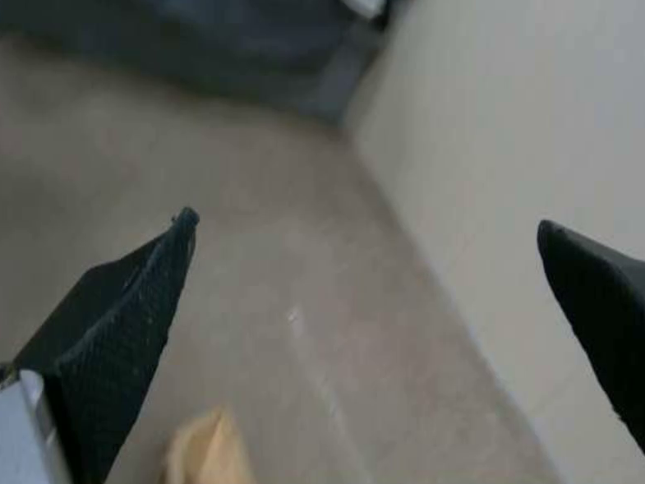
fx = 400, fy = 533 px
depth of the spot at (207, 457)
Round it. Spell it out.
Thirty-one centimetres.
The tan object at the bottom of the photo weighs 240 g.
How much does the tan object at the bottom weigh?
240 g
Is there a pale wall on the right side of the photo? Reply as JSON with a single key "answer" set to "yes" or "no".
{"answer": "yes"}
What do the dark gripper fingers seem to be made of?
They seem to be made of a textured, rubbery material.
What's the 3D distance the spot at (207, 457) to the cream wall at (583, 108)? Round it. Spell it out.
Sixty-eight centimetres.
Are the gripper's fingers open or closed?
The fingers are open, with a wide gap between them.
